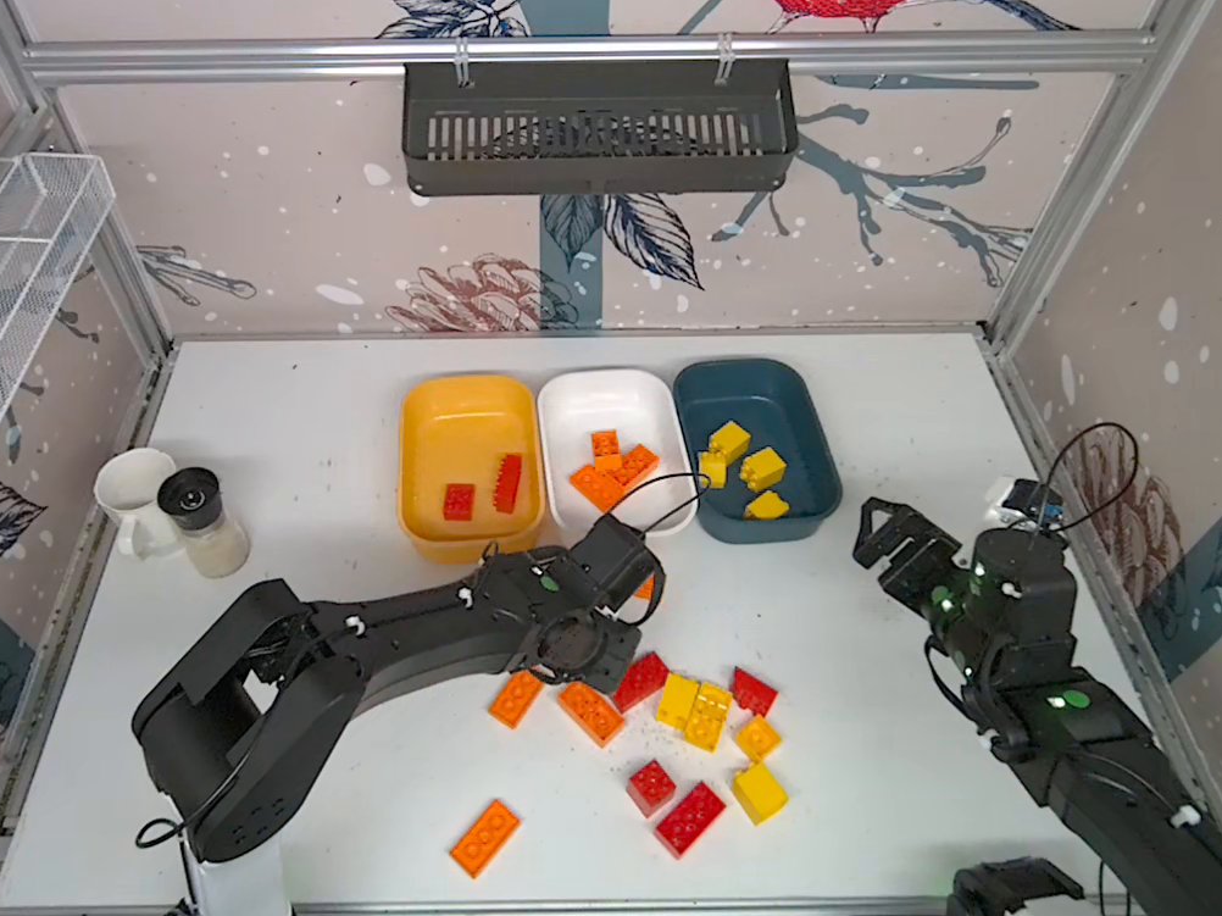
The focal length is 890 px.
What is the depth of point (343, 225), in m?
1.146
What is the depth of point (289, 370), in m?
1.204
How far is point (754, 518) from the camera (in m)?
1.005
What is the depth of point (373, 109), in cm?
101.5
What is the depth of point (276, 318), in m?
1.248
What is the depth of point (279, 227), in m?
1.147
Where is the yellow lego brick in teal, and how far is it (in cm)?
(731, 442), 107.5 cm
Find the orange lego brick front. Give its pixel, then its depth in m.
(487, 831), 0.815 m
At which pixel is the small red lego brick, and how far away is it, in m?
(650, 788), 0.811 m
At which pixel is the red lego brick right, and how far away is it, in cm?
(754, 695), 88.2 cm
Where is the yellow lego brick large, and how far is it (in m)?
(698, 711), 0.880 m
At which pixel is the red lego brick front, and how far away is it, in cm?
(687, 825), 81.6 cm
